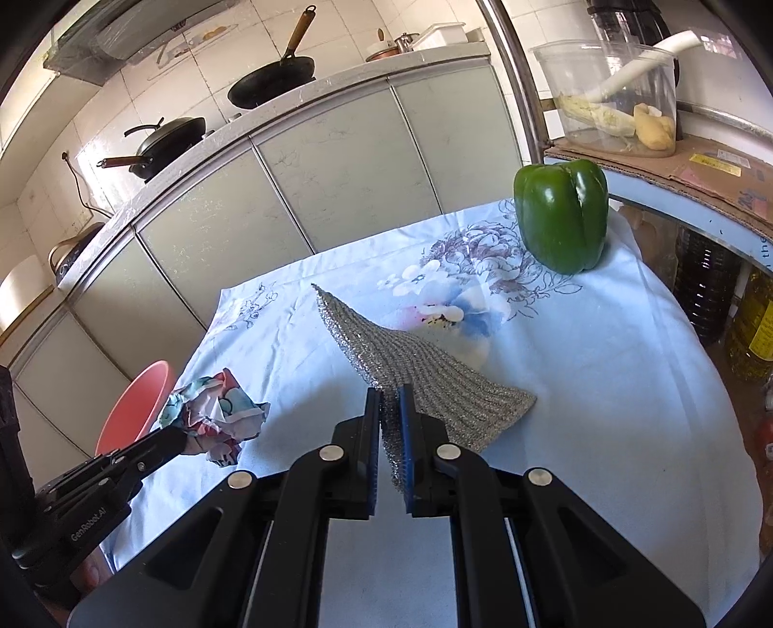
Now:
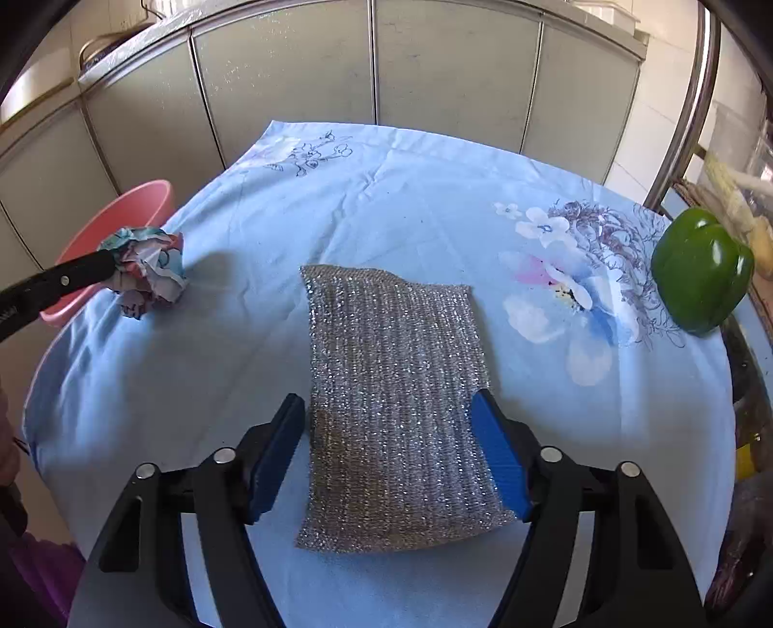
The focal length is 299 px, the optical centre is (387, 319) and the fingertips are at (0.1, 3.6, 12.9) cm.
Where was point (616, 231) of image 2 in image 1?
[481, 240]
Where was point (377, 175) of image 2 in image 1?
[297, 304]
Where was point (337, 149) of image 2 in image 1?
[267, 297]
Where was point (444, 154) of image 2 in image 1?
[338, 264]
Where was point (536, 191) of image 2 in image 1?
[407, 252]
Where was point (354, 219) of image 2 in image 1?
[286, 344]
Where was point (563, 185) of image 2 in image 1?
[430, 232]
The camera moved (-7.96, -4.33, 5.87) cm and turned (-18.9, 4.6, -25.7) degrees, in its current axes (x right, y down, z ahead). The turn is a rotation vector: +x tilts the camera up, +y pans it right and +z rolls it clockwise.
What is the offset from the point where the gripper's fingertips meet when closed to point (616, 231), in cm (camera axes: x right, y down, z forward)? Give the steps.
In image 1: (481, 240)
Lens distortion: too large to triangulate
Estimated depth ≈ 19.3 cm
Right of the camera ≈ 19.8 cm
Down from the camera ≈ -7.6 cm
Offset = (right, down, depth) - fingertips = (19.8, -7.6, 19.3) - (0.1, 3.6, 12.9) = (19.7, -11.2, 6.4) cm
Would closing now pinch that exact spot? no
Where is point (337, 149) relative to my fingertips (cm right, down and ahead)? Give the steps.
In image 1: (267, 297)
Lens distortion: large, but it has little effect on this depth
Without the rotation = (267, 297) rotated by (18.9, -4.6, 25.7) degrees = (272, 126)
Parallax in x = 272 - 337 = -65 px
Pixels from centre = 272 - 387 = -115 px
Depth = (focal length · move right - pixels from centre · move ahead) / parallax = (299 · (-7.96) - (-115) · 5.87) / (-65) = (-2380.04 - (-675.05)) / (-65) = -1704.99 / (-65) = 26.2 cm
Right of the camera ≈ -5.0 cm
Down from the camera ≈ -17.0 cm
Offset = (right, down, depth) - fingertips = (-5.0, -17.0, 26.2) - (0.1, 3.6, 12.9) = (-5.1, -20.6, 13.3) cm
Would closing now pinch that exact spot? no
